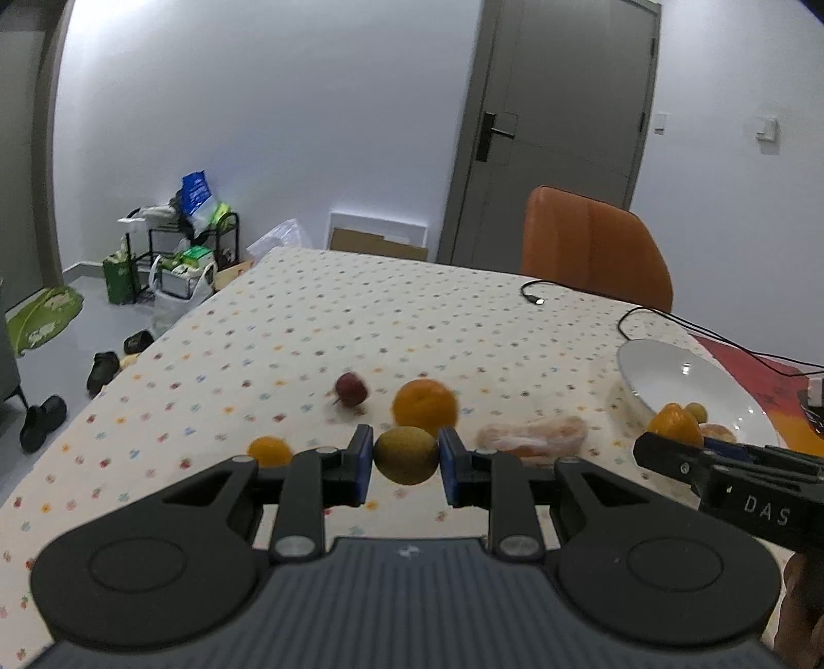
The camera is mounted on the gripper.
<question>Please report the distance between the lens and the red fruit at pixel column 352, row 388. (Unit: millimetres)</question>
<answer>260</answer>
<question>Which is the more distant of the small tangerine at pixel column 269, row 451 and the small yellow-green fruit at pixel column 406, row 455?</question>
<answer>small tangerine</answer>
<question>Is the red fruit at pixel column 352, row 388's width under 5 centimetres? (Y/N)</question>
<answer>Y</answer>
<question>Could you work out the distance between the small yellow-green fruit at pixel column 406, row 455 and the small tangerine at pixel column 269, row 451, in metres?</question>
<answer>0.101</answer>
